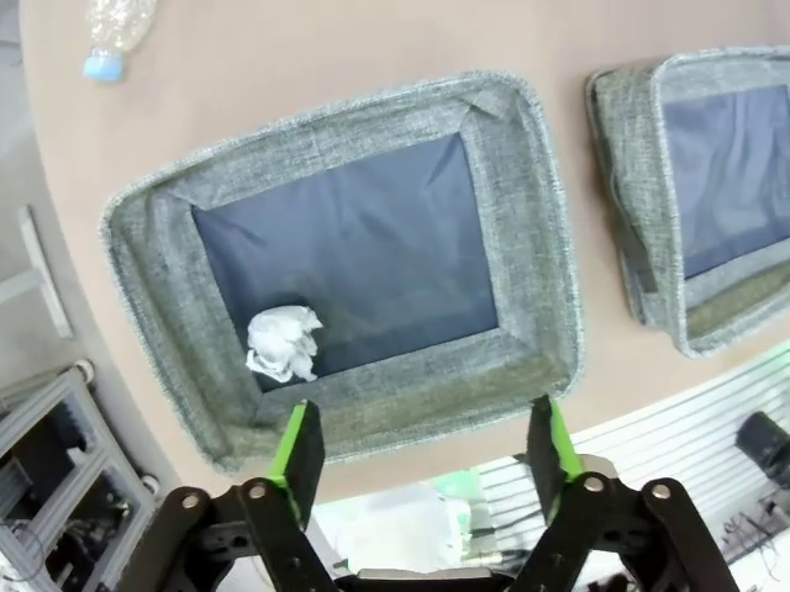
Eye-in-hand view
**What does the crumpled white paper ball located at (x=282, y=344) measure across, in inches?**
My estimate is 2.1 inches.

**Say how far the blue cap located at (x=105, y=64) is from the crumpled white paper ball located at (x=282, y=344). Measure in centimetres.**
It's about 25.9 centimetres.

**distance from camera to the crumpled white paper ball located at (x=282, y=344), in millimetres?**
Around 318 millimetres.

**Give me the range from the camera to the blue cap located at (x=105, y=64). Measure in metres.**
0.249 metres.

